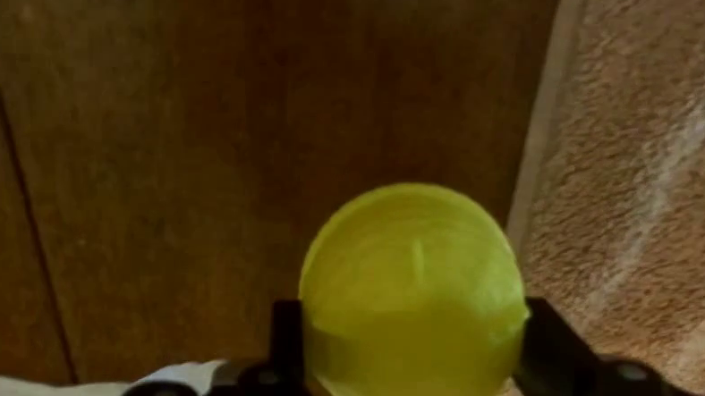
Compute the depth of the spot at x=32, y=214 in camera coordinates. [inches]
I'd estimate 7.2 inches.

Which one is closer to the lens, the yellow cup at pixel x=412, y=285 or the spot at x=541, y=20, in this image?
Going with the yellow cup at pixel x=412, y=285.

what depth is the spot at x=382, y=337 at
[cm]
Somewhere near 14.2 centimeters.

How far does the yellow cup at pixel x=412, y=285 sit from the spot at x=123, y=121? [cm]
9.2 centimeters or so.

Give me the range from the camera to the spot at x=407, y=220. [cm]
14.8 centimeters, roughly.

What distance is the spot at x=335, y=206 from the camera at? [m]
Maybe 0.200 meters.

